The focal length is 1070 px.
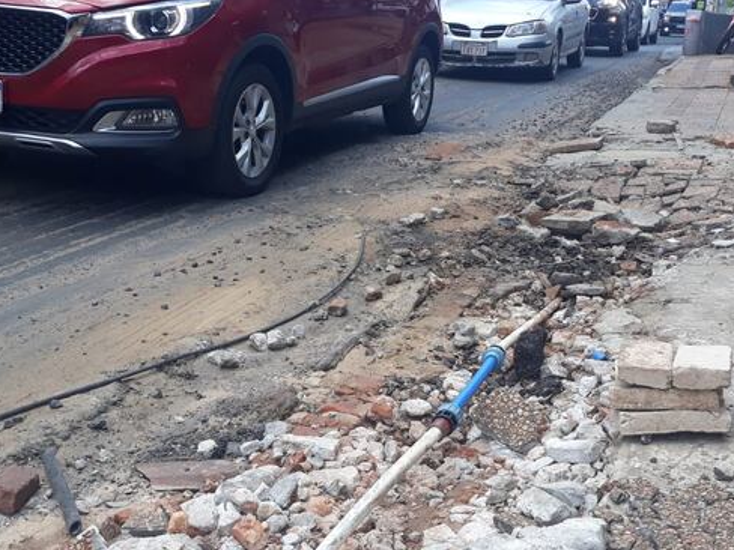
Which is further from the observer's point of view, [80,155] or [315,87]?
[315,87]

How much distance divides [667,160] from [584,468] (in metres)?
5.10

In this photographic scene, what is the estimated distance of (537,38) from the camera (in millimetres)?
14544

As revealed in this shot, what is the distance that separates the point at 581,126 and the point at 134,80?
568 cm

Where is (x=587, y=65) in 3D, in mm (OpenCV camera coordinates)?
(3995, -3804, 19232)

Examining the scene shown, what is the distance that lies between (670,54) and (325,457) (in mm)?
22775

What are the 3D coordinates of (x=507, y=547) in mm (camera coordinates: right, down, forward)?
(322, 624, 2440)

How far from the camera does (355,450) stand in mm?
3262

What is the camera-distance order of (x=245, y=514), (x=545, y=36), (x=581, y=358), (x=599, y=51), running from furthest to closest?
(x=599, y=51)
(x=545, y=36)
(x=581, y=358)
(x=245, y=514)

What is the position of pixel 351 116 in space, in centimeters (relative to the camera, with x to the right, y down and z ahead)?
(-15, -152, 1019)

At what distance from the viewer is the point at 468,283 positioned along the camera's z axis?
5.11 m

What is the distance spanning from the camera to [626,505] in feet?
9.16

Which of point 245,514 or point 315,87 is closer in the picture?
point 245,514

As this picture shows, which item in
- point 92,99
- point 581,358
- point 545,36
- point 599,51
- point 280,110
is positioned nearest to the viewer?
point 581,358

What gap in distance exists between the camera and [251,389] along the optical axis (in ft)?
12.3

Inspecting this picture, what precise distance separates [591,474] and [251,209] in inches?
141

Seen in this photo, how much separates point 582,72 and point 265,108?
11.8m

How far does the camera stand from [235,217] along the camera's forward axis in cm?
603

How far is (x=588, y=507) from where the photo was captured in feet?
9.16

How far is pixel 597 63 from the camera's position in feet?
65.2

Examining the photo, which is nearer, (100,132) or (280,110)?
(100,132)

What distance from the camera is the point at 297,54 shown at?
6.76m

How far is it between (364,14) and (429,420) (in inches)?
190
